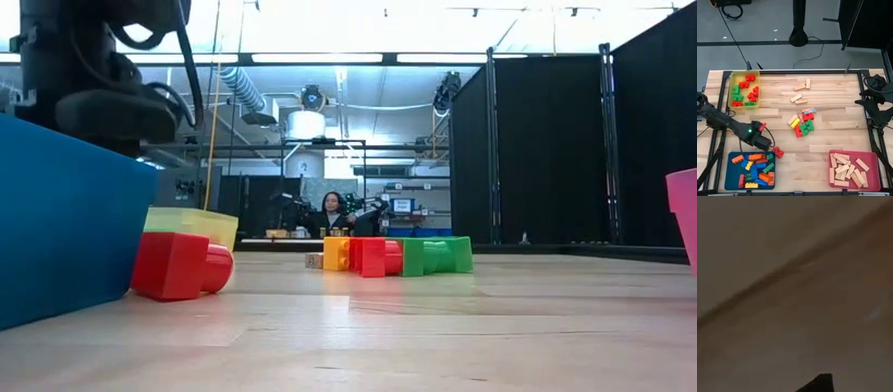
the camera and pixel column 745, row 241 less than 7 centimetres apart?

no

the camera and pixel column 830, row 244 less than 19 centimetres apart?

yes

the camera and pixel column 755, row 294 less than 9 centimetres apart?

no

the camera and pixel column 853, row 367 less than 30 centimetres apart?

yes

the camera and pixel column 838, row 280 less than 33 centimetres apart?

yes

